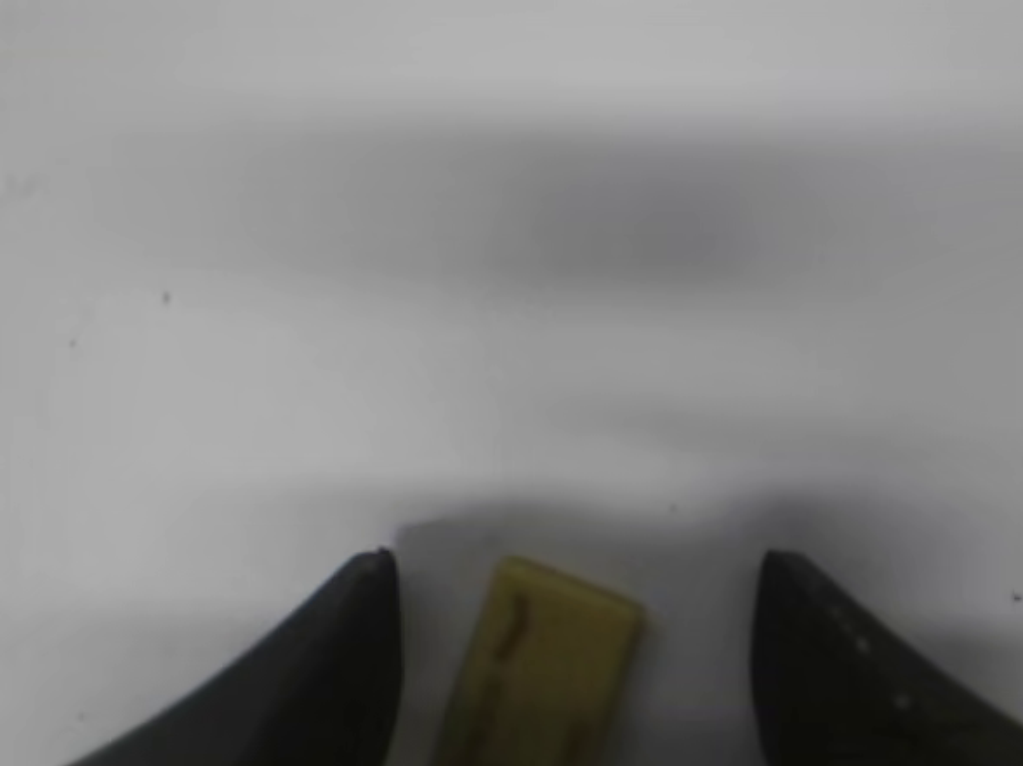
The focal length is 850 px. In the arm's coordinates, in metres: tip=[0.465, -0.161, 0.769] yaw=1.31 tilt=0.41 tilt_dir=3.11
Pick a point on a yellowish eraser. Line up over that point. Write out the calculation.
Yellowish eraser: at (535, 709)
Going straight down, the gripper lands at: (572, 608)
Offset right in the picture ≈ -0.005 m
Offset up in the picture ≈ -0.013 m
Picture right, in the arm's axes = (cos(yaw), sin(yaw)) = (cos(1.31), sin(1.31)) = (0.258, 0.966)
Picture up, in the arm's axes = (-sin(yaw), cos(yaw)) = (-0.966, 0.258)
Move = offset right × picture right + offset up × picture up = -0.005 × (0.258, 0.966) + (-0.013) × (-0.966, 0.258) = (0.011, -0.008) m
Goal = tip + move = (0.465, -0.161) + (0.011, -0.008) = (0.476, -0.169) m
Distance to move = √(0.011² + (-0.008)²) = 0.014 m
Already lined up (within 0.02 m)? 0.014 < 0.02, so yes
